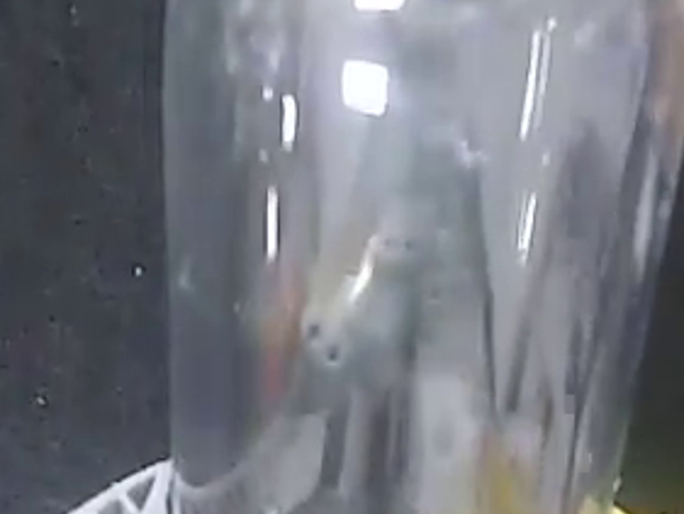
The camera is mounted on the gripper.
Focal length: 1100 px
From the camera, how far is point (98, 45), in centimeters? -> 16.6 cm from the camera.
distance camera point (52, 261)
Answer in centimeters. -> I'd estimate 16.4 cm.
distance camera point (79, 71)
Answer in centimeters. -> Its depth is about 16.5 cm.
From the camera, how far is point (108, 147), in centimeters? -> Around 16.5 cm.
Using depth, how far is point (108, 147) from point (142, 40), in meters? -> It's about 0.017 m.
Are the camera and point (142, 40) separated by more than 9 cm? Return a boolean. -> true
